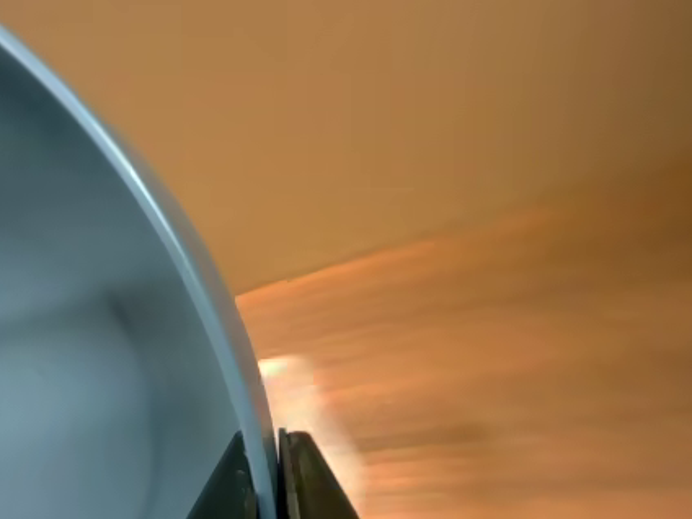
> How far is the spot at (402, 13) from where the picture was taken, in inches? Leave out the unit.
16.7
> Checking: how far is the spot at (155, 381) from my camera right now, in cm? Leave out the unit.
11.6
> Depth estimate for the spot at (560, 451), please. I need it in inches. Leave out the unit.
16.1
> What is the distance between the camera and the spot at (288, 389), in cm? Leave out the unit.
54.2
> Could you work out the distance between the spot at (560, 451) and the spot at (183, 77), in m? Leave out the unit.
0.427
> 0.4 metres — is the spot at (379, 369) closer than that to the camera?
No.
